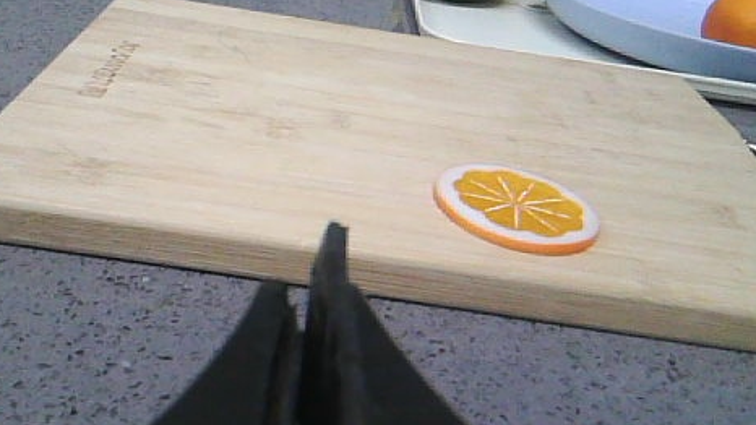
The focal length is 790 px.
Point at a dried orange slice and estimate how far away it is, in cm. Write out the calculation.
Pixel: (515, 210)
Opposite edges: (435, 189), (598, 229)
Size in the image = sqrt((598 - 435)^2 + (229 - 189)^2) = 168 px
Actual size ≈ 5.7 cm
Depth = focal length * actual size / size in the image = 790 * 5.7 / 168 = 26.8 cm
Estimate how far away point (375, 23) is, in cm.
54.2
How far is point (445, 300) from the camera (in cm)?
25.8
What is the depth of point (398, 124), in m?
0.35
